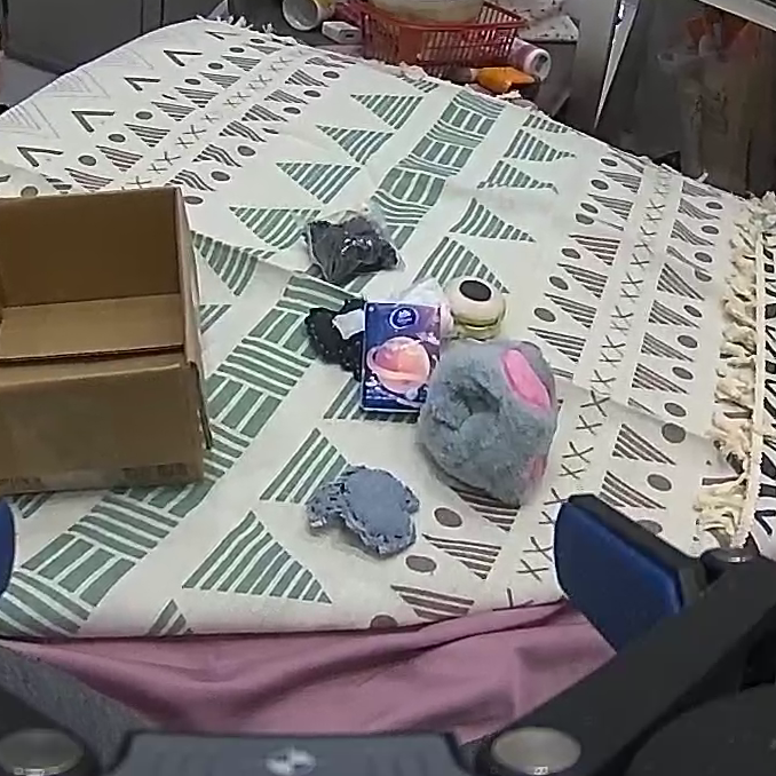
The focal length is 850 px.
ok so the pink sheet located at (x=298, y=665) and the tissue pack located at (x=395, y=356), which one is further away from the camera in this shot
the tissue pack
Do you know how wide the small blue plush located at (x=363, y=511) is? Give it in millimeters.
approx. 62 mm
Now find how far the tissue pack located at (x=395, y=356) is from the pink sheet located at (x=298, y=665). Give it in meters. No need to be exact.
approx. 0.22 m
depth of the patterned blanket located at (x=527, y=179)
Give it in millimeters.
approx. 797 mm
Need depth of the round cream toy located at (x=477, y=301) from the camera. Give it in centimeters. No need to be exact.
approx. 61 cm
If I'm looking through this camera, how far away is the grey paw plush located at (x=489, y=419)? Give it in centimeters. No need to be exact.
approx. 50 cm
